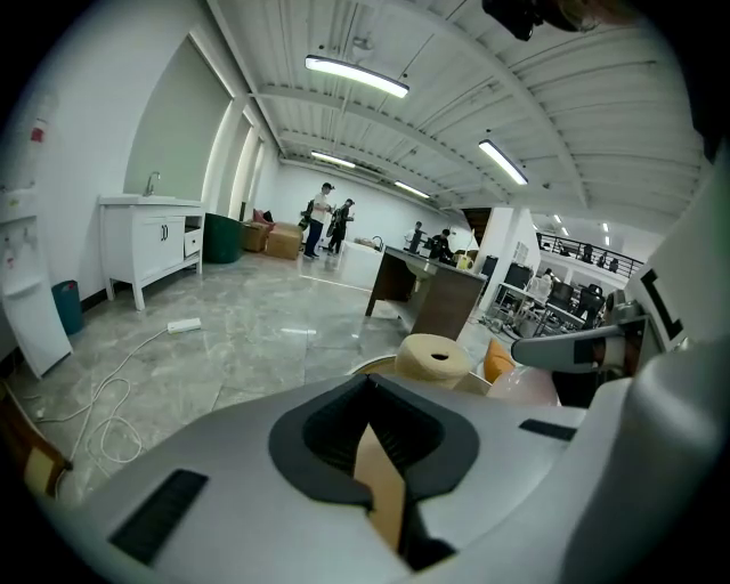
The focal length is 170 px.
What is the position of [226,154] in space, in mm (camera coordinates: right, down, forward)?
(-2157, -2146, 1836)

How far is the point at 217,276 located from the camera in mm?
1609

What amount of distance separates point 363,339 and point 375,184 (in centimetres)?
504.8

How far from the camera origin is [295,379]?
81.4 centimetres

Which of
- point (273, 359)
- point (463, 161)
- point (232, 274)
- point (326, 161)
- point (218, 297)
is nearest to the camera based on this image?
point (273, 359)

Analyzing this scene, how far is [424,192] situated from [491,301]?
350.3 cm

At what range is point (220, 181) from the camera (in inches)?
77.87

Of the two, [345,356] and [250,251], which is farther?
[250,251]

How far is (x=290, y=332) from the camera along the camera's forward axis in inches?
46.11

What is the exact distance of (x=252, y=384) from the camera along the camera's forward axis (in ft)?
2.256

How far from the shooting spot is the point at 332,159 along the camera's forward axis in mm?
3732

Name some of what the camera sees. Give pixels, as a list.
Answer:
- thin tan strip (383, 484)

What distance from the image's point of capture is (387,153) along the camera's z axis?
11.197 ft

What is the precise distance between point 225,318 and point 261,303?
0.380 m

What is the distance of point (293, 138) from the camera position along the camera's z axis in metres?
3.132

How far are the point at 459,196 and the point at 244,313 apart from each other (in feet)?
19.336

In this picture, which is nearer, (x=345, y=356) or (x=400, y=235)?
(x=345, y=356)

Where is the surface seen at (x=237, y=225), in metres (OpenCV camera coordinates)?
(-1.650, -0.864, 1.884)
